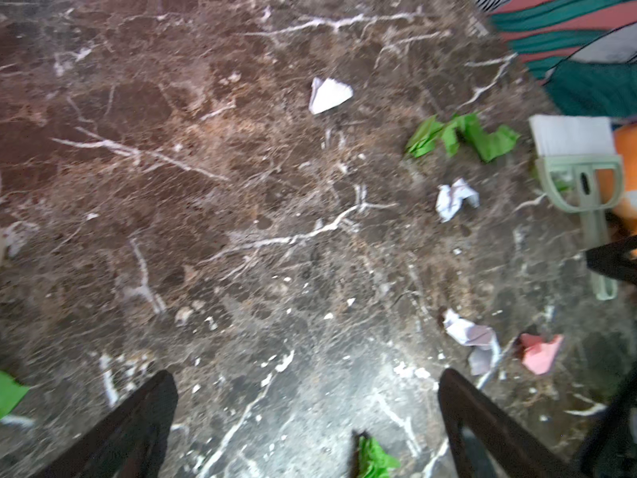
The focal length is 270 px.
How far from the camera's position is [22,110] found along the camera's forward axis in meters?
0.243

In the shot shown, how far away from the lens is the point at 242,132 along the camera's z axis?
0.979ft

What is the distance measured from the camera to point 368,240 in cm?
30.6

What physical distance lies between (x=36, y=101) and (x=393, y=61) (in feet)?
1.397

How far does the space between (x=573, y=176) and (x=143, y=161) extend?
419mm

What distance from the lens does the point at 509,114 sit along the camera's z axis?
41.6cm

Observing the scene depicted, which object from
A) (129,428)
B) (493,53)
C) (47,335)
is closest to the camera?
(129,428)

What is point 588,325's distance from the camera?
356 millimetres

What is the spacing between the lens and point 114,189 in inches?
9.82

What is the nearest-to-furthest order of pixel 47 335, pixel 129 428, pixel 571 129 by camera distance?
1. pixel 129 428
2. pixel 47 335
3. pixel 571 129

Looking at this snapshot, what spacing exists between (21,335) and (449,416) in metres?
0.307

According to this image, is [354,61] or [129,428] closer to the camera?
[129,428]

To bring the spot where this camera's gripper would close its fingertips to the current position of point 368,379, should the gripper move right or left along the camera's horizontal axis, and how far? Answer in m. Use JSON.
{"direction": "right", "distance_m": 0.054}

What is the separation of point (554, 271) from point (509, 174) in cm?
13.1

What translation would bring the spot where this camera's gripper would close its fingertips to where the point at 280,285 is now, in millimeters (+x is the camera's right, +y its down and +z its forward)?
(-34, -5, 174)

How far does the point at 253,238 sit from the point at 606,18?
0.597 meters

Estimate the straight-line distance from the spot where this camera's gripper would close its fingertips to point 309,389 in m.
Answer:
0.180

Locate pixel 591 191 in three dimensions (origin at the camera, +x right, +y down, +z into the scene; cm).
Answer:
(25.8, -4.3, 26.8)

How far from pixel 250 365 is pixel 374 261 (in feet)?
0.527

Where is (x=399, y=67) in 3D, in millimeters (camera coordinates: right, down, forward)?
(114, -230, 384)

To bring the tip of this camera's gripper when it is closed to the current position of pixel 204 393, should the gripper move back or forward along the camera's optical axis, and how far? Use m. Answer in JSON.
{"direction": "forward", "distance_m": 0.136}

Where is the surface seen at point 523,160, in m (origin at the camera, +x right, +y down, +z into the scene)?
(0.294, -0.107, 0.400)

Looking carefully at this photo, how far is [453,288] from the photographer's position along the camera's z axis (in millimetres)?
320

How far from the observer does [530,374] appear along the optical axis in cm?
31.9

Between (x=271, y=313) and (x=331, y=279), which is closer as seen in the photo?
(x=271, y=313)

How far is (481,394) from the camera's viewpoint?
0.083m

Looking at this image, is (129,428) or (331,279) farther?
(331,279)
